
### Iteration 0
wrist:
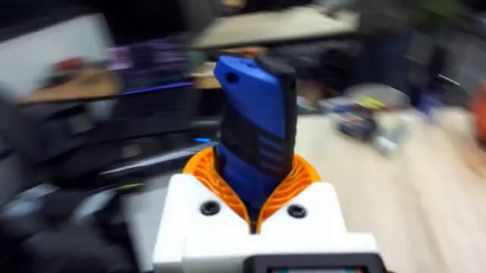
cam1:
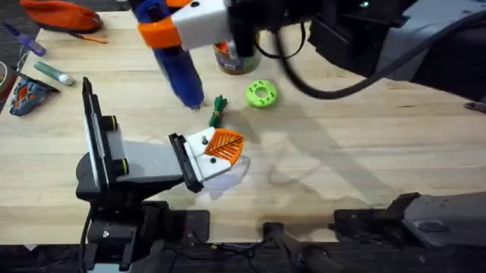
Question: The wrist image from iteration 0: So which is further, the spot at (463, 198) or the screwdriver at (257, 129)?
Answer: The spot at (463, 198).


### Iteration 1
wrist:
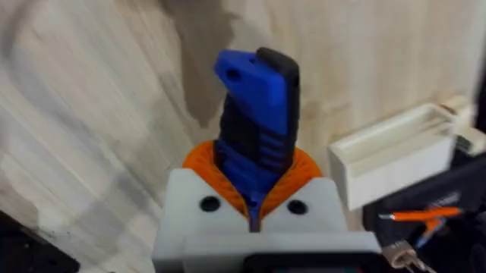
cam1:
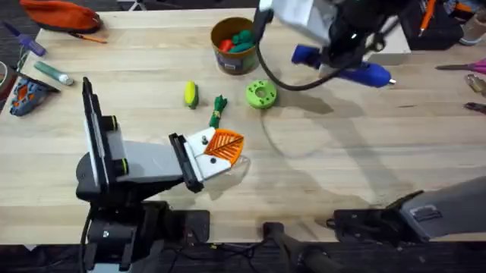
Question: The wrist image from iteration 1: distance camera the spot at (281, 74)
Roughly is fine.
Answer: ~0.15 m.

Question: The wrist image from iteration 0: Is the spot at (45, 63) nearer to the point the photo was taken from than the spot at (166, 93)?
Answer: Nope.

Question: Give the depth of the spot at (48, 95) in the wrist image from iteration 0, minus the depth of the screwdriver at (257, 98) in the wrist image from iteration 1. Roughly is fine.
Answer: 1.70 m.

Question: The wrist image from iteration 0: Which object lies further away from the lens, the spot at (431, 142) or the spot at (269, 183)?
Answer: The spot at (431, 142).

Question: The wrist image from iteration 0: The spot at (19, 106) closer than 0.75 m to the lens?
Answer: Nope.

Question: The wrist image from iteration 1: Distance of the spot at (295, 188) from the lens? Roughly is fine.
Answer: ~0.15 m.

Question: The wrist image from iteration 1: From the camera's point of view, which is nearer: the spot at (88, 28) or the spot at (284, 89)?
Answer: The spot at (284, 89).

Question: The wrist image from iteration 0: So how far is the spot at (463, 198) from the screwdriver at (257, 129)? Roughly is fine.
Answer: ~0.57 m.

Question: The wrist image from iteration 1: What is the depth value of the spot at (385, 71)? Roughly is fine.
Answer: ~0.39 m.

